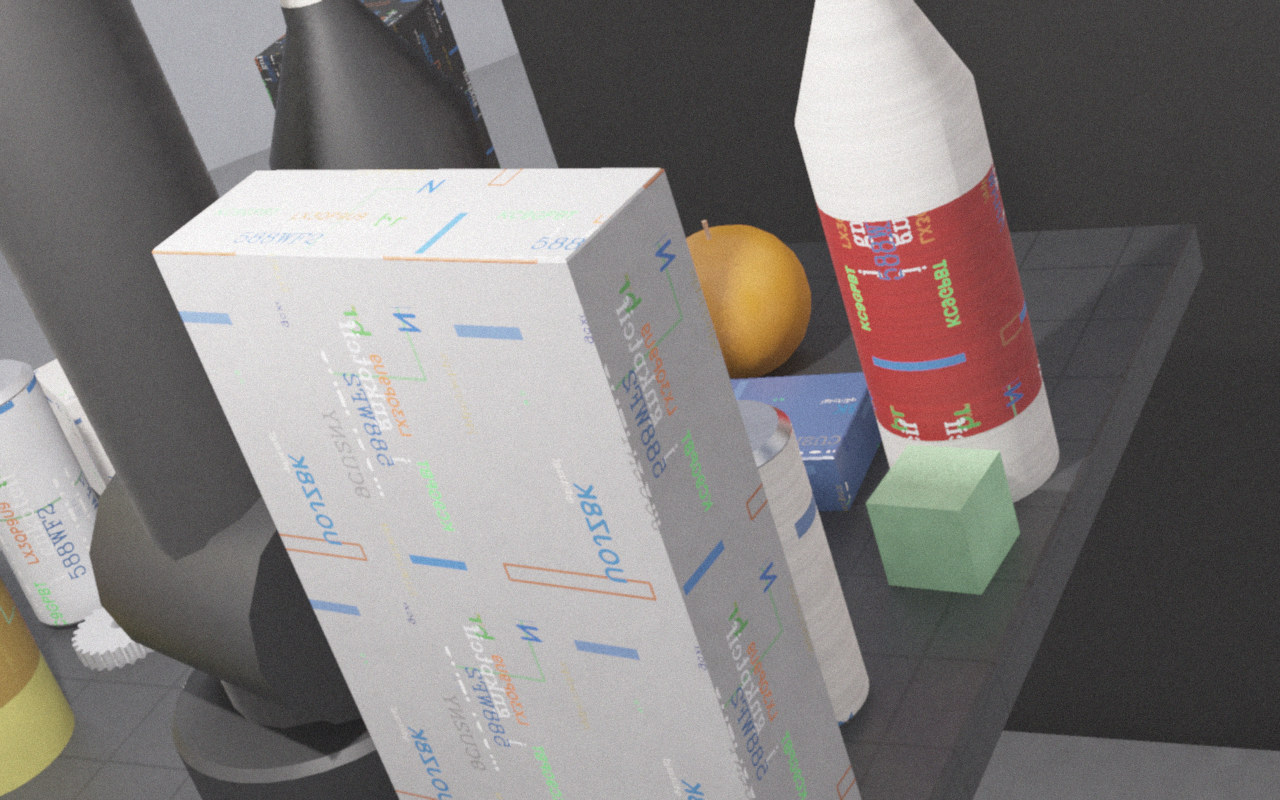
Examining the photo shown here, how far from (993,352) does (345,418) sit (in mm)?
316

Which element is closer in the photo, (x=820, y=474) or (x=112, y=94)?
(x=112, y=94)

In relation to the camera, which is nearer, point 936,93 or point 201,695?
point 936,93

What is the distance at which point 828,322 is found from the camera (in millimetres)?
1135

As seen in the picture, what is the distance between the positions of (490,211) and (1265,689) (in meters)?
1.215

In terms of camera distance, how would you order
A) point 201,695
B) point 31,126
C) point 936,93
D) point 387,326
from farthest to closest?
1. point 201,695
2. point 936,93
3. point 31,126
4. point 387,326

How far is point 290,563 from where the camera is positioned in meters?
0.836

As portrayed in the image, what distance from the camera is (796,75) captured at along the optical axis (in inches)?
61.89

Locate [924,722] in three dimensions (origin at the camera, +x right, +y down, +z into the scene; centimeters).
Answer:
(11.1, 12.6, 83.7)

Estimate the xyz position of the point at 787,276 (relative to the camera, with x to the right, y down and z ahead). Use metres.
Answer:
(0.074, -0.062, 1.072)

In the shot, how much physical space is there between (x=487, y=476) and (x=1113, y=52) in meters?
0.883

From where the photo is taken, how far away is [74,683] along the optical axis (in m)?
1.045

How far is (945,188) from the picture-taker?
0.872 metres

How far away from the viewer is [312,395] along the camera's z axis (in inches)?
28.47

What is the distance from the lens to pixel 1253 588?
1662mm

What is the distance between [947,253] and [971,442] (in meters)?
0.092

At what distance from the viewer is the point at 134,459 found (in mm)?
836

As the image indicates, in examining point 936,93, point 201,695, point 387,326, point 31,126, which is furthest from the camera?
point 201,695

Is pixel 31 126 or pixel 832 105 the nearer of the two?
pixel 31 126

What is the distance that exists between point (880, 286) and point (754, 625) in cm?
22.7

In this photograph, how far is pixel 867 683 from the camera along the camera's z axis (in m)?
0.856

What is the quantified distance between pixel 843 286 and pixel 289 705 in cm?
29.2

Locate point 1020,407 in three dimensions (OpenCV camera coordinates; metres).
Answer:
(0.165, 0.003, 0.930)
